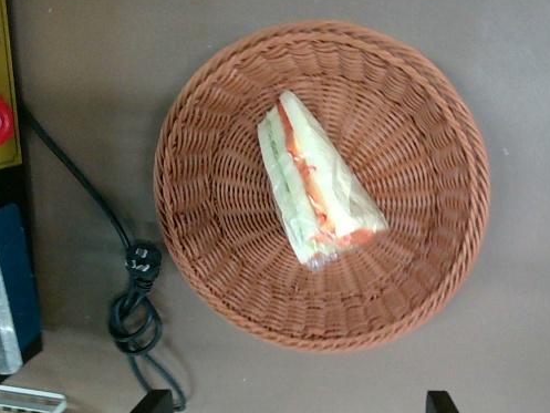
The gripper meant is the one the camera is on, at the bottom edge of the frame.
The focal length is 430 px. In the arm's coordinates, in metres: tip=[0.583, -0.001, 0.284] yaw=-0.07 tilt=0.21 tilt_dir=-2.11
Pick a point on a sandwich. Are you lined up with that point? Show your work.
Sandwich: at (315, 182)
Where the gripper would land: (338, 253)
Gap right in the image ≈ -0.017 m
Gap up in the image ≈ 0.049 m
Image right, in the arm's axes = (cos(yaw), sin(yaw)) = (cos(-0.07), sin(-0.07)) = (0.998, -0.070)
Image up, in the arm's axes = (-sin(yaw), cos(yaw)) = (0.070, 0.998)
Move = gap right * image right + gap up * image up = -0.017 * (0.998, -0.070) + 0.049 * (0.070, 0.998) = (-0.014, 0.050) m
New position = tip + move = (0.583, -0.001) + (-0.014, 0.050) = (0.569, 0.049) m
Distance to move = sqrt((-0.014)^2 + 0.050^2) = 0.052 m
Lined up (within 0.02 m)? 0.052 >= 0.02, so no
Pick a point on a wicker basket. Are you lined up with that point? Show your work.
Wicker basket: at (205, 226)
Where the gripper would land: (338, 253)
Gap right in the image ≈ -0.140 m
Gap up in the image ≈ -0.009 m (as if seen from straight overhead; perspective puts the point's pixel above the landing spot)
Image right, in the arm's axes = (cos(yaw), sin(yaw)) = (cos(-0.07), sin(-0.07)) = (0.998, -0.070)
Image up, in the arm's axes = (-sin(yaw), cos(yaw)) = (0.070, 0.998)
Move = gap right * image right + gap up * image up = -0.140 * (0.998, -0.070) + (-0.009) * (0.070, 0.998) = (-0.140, 0.001) m
New position = tip + move = (0.583, -0.001) + (-0.140, 0.001) = (0.443, 0.000) m
Distance to move = sqrt((-0.140)^2 + 0.001^2) = 0.140 m
Lined up (within 0.02 m)? 0.140 >= 0.02, so no
